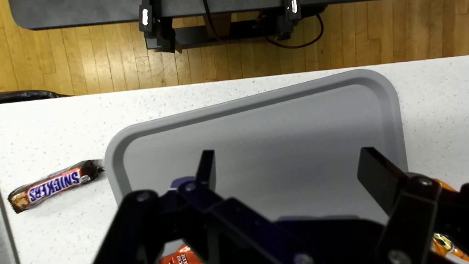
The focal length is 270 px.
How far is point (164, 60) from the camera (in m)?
1.224
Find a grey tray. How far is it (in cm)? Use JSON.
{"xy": [287, 134], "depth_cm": 38.4}
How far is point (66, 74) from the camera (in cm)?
121.5
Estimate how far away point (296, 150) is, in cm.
38.8
